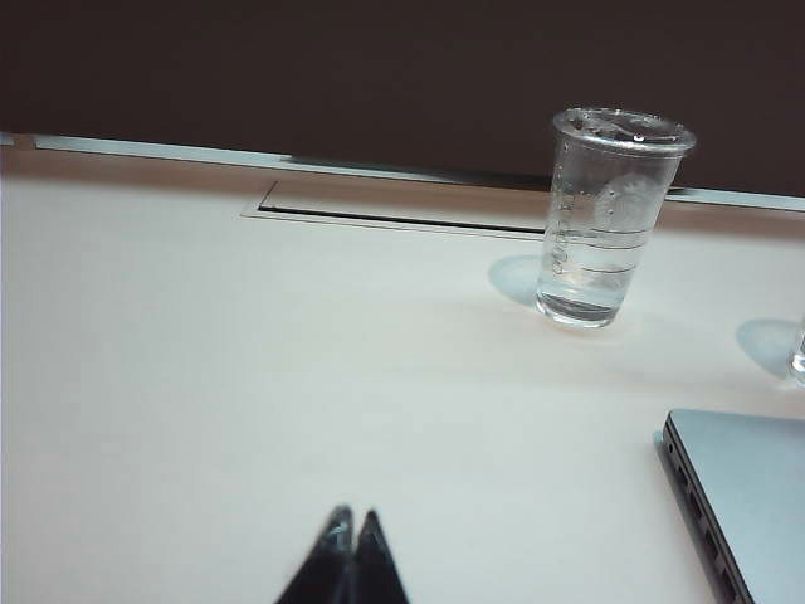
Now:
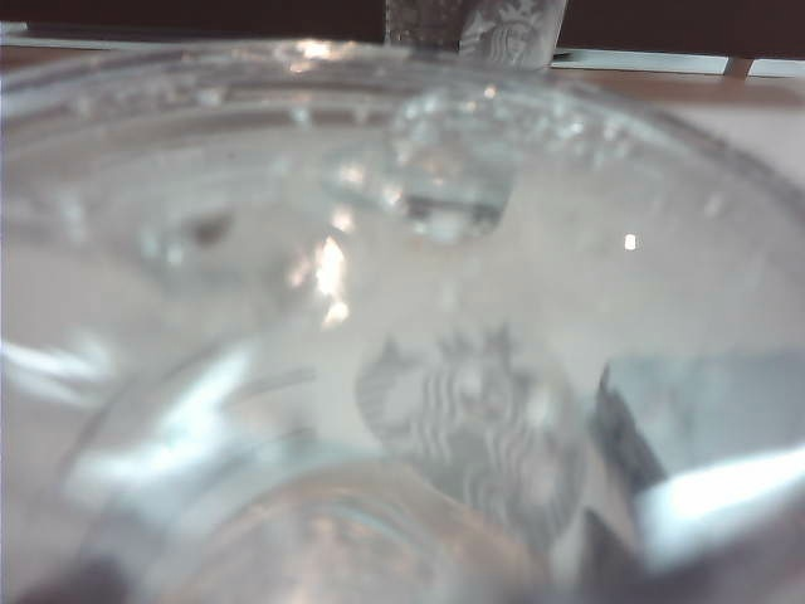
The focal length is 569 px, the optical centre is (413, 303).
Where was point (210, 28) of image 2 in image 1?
[420, 169]
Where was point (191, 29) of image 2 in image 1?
[407, 169]
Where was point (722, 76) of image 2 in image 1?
out of view
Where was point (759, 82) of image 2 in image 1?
out of view
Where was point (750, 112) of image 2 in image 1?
out of view
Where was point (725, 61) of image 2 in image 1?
out of view
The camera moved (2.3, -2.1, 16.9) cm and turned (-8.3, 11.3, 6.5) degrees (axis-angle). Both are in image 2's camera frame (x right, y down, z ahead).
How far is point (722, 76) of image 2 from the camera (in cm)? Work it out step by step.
Match in image 1: out of view, so can't triangulate
Depth ~ 61.0 cm
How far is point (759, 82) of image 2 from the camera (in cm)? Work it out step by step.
Match in image 1: out of view, so can't triangulate
Depth ~ 60.3 cm
